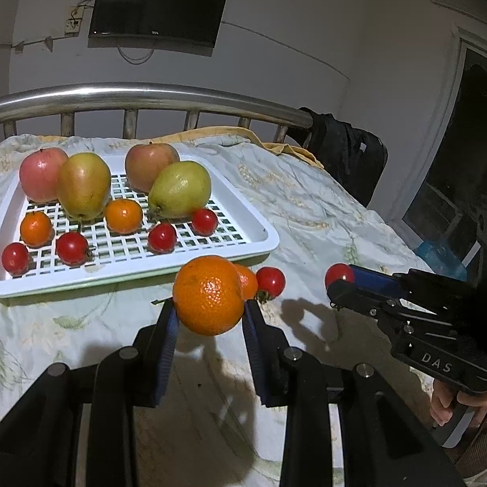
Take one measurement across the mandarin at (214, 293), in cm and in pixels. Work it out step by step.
Real size ≈ 3.1 cm
Endpoints: (174, 303), (241, 288)
Size in the image = √((241 - 174)² + (303 - 288)²) = 69 px
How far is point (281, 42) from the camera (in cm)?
128.5
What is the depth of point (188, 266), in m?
0.116
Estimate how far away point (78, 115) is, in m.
1.179
